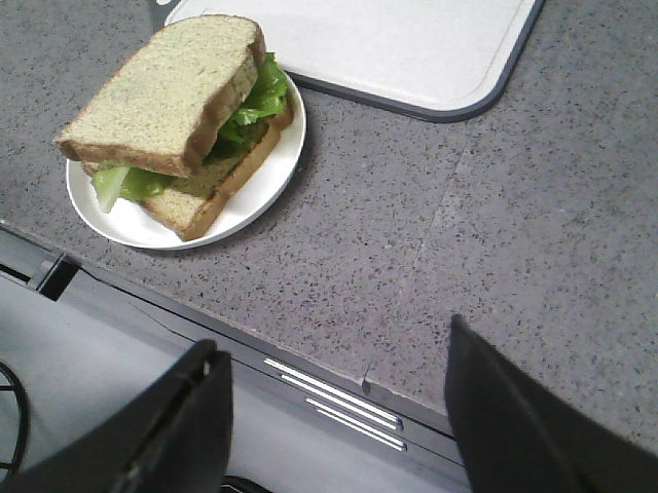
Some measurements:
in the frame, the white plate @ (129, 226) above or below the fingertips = above
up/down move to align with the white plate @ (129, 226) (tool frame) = 2.1 inches down
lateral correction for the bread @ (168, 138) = left
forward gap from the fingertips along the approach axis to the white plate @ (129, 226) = 9.7 inches
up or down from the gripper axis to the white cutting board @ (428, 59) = up
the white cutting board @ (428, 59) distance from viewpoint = 15.7 inches
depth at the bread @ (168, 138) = 12.2 inches
